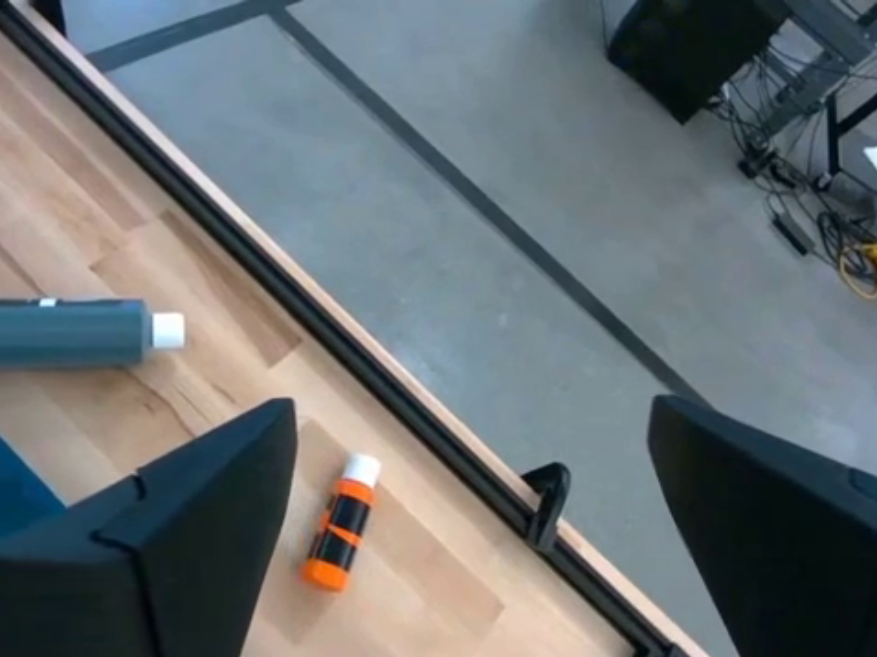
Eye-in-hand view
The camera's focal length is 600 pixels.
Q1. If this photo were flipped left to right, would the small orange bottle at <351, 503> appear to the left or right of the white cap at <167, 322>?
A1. Left

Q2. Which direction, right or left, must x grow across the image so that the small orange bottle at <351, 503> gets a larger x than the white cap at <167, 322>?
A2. Right

